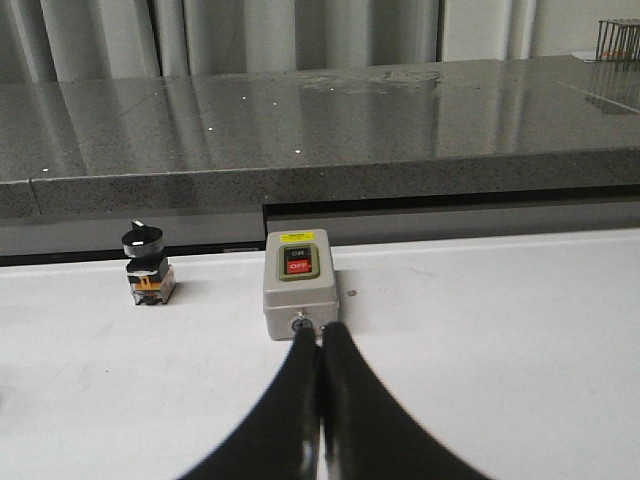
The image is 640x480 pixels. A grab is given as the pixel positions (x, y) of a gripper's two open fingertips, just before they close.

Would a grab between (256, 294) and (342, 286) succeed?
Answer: Yes

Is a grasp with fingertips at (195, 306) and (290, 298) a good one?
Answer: No

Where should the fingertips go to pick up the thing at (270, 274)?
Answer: [[255, 288], [345, 282]]

